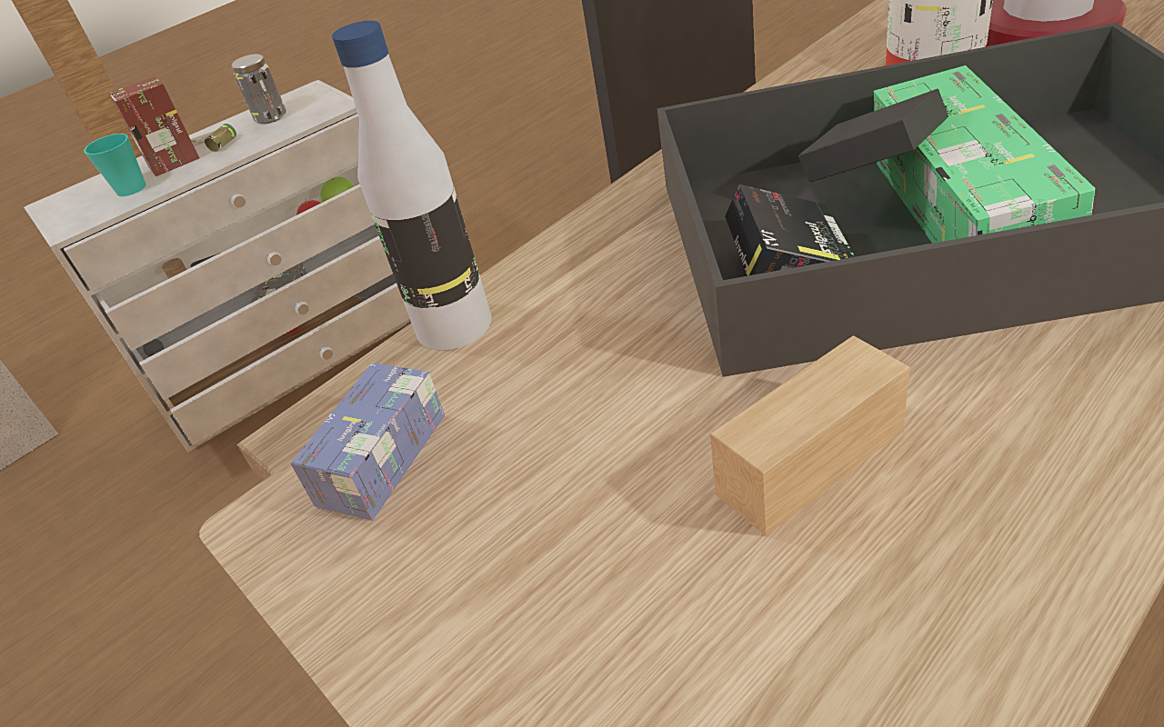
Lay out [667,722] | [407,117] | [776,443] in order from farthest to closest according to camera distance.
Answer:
[407,117] > [776,443] > [667,722]

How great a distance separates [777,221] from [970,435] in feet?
0.659

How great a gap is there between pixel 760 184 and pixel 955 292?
0.800 ft

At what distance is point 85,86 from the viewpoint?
2.873 meters

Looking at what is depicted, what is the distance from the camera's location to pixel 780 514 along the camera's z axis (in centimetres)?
48.4

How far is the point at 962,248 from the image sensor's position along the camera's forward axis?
21.04 inches

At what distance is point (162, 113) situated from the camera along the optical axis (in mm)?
1714

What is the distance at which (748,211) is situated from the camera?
62.8 centimetres

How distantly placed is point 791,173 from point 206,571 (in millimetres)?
1414

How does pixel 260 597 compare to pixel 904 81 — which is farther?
pixel 904 81

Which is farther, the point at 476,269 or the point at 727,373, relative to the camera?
the point at 476,269

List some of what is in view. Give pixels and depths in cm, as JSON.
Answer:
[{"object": "block", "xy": [808, 433], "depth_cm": 46.8}]

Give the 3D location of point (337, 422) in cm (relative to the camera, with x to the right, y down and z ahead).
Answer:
(-15.4, 3.7, 55.3)

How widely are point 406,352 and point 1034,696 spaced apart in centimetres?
46.1

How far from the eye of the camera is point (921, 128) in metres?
0.620

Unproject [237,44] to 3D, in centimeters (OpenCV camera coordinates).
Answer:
(-160.6, -149.1, 409.7)

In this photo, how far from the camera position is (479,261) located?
235.7cm

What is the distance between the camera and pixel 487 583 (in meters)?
0.493
